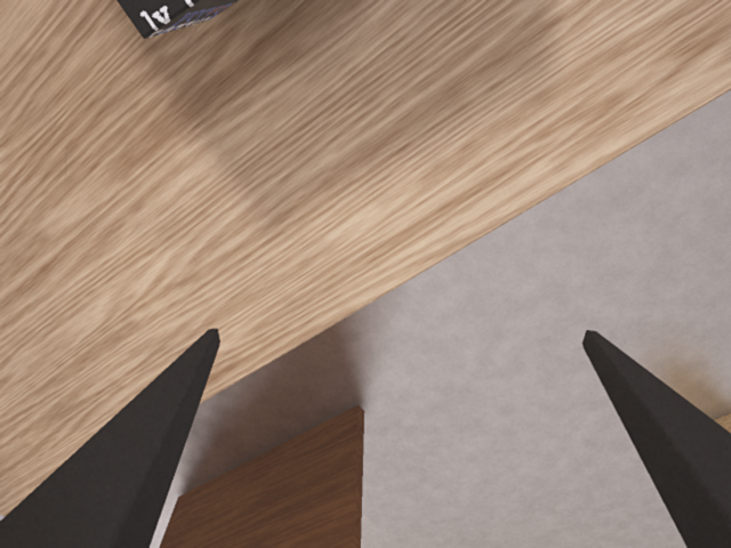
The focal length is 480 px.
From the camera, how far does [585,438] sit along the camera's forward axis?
1672mm

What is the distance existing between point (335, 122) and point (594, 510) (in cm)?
215.8

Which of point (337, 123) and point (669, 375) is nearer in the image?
point (337, 123)

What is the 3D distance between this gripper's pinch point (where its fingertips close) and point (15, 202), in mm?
200

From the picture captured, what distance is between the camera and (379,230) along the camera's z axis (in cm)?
22.4

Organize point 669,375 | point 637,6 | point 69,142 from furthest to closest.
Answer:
1. point 669,375
2. point 69,142
3. point 637,6

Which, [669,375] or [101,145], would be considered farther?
[669,375]

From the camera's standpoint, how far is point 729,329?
141.0 centimetres

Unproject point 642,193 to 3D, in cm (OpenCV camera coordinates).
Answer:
(68.2, -19.8, 119.4)

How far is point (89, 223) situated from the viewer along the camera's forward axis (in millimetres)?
225

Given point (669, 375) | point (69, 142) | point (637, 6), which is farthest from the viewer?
point (669, 375)

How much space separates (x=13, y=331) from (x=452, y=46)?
263 mm

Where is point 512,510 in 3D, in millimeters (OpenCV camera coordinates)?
(576, 930, 1901)

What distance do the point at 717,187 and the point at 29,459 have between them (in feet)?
4.67

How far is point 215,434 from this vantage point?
1.70 m

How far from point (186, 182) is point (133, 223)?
35 mm

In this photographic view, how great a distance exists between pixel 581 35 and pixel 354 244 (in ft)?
0.41

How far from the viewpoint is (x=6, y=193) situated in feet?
0.71

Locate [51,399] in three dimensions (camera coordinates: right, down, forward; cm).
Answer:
(-18.6, 7.4, 28.7)

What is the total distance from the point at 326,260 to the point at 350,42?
9.6 centimetres

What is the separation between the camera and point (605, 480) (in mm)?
1789

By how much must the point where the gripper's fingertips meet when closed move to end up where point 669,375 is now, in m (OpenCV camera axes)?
(0.938, 0.299, 1.386)

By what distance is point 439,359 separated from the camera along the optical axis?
1.49 metres

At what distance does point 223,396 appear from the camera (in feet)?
5.24

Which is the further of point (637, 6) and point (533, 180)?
point (533, 180)

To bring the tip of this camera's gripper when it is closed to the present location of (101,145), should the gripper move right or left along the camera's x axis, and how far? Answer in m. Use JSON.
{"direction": "left", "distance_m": 0.121}

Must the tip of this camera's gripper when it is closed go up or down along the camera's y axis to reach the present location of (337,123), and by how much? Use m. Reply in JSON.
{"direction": "up", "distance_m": 0.077}
